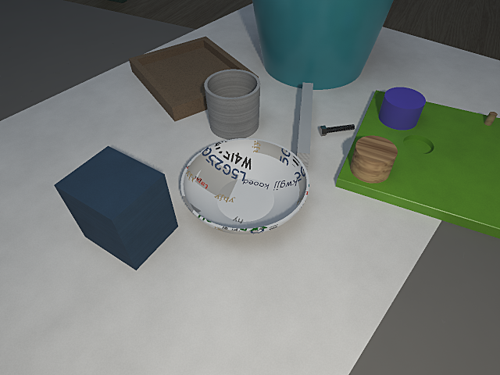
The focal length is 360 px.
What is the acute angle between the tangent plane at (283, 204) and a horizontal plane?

Roughly 33 degrees

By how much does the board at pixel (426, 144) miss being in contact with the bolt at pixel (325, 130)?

Roughly 0.5 centimeters

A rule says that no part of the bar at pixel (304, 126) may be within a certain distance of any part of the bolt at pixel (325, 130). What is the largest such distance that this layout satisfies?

Roughly 1.0 centimeters

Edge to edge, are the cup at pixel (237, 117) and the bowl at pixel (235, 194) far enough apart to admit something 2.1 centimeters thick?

Yes

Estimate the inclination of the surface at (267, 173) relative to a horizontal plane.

Roughly 31 degrees

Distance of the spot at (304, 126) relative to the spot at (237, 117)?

Roughly 6.5 centimeters

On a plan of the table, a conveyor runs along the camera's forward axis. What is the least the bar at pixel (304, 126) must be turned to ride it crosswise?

Roughly 82 degrees

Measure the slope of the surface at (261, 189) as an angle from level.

Roughly 0 degrees

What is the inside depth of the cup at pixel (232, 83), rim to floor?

Roughly 4.5 centimeters

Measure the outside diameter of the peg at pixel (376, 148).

Roughly 3.5 centimeters

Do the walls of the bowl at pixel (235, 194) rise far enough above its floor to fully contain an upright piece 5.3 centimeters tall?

No

